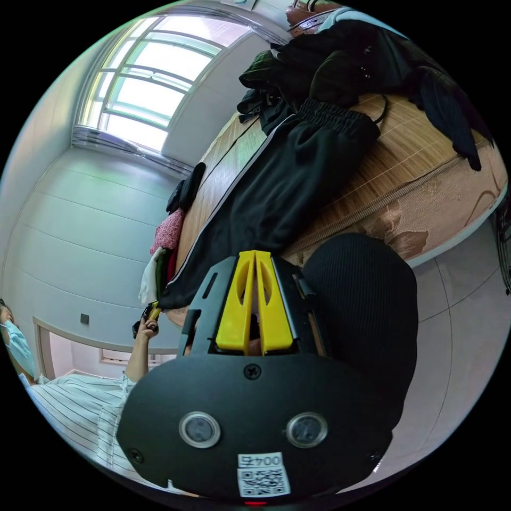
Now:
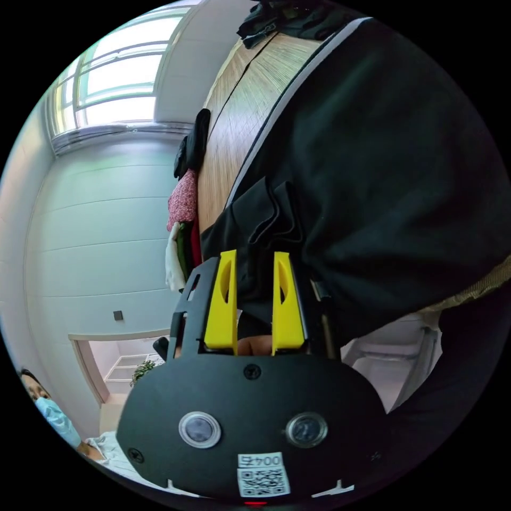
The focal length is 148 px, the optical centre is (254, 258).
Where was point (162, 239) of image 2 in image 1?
[140, 261]
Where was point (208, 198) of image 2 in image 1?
[189, 234]
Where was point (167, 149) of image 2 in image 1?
[165, 184]
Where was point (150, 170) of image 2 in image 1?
[145, 198]
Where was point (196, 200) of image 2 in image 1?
[179, 233]
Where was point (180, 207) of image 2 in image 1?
[166, 236]
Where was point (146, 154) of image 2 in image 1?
[146, 182]
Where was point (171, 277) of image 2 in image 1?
[144, 291]
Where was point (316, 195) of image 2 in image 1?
[232, 232]
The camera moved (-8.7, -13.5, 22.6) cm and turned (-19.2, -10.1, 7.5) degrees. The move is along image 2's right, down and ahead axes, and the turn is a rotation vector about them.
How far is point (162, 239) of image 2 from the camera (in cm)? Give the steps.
In image 1: (140, 261)
Lens distortion: too large to triangulate
Estimated depth ≈ 180.1 cm
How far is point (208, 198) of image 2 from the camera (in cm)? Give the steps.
In image 1: (189, 234)
Lens distortion: small
Corrected for the turn = (189, 234) rotated by (19.2, 10.1, -7.5) degrees = (207, 189)
Disparity in y = 189 - 198 = -9 px, too small to triangulate
Estimated depth ≈ 72.3 cm
